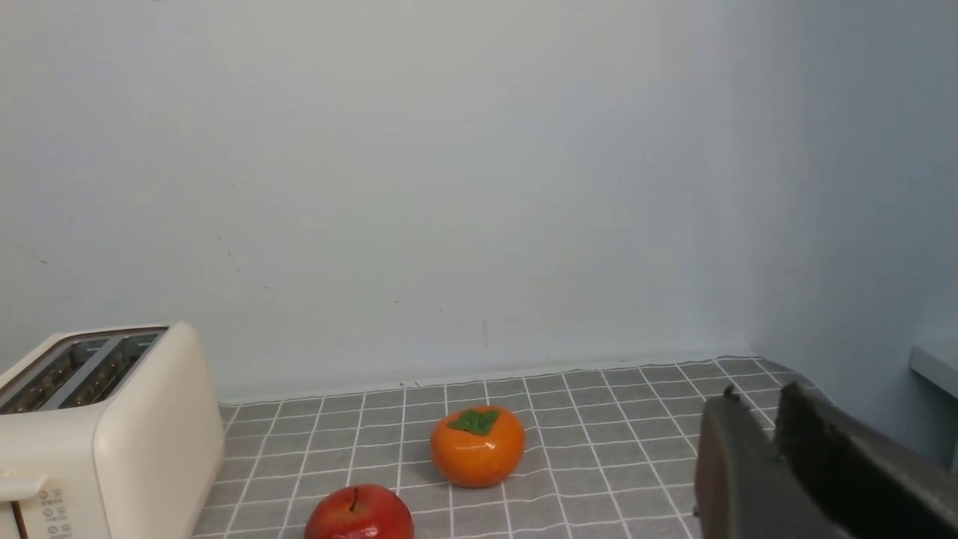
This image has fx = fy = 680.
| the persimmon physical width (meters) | 0.085 |
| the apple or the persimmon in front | apple |
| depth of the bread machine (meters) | 0.435 |
